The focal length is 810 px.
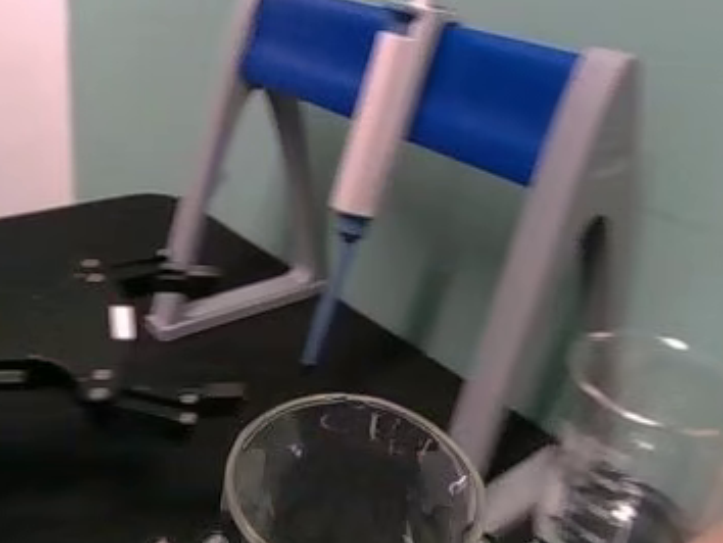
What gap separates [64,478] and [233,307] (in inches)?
8.59

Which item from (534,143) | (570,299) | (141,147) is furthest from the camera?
(141,147)

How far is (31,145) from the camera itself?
3.473ft

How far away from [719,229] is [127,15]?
2.279 feet

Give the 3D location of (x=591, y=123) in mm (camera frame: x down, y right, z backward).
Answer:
(-69, 105, -374)

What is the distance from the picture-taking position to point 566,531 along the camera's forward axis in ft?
1.45

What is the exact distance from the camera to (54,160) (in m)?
1.09

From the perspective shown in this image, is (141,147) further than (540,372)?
Yes

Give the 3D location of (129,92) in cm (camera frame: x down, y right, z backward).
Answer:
(-21.3, -27.6, -93.1)

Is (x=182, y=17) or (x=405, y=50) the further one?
(x=182, y=17)

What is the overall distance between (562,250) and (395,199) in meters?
0.25

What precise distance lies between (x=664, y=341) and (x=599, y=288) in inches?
1.84

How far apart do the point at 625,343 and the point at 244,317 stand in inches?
12.25

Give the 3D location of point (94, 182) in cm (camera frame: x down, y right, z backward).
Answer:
(-12.0, -36.1, -106.1)

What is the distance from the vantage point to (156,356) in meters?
0.59

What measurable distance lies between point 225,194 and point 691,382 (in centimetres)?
50.2

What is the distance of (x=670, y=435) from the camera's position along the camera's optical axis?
388 millimetres

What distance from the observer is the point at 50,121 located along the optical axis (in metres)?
1.06

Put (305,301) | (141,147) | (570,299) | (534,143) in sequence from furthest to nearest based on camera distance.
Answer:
(141,147), (305,301), (570,299), (534,143)

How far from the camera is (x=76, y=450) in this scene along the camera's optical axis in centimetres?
48.7

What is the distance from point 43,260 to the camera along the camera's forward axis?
69.6 cm

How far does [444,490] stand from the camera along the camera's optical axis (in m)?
0.17

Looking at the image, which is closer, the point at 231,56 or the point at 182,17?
the point at 231,56
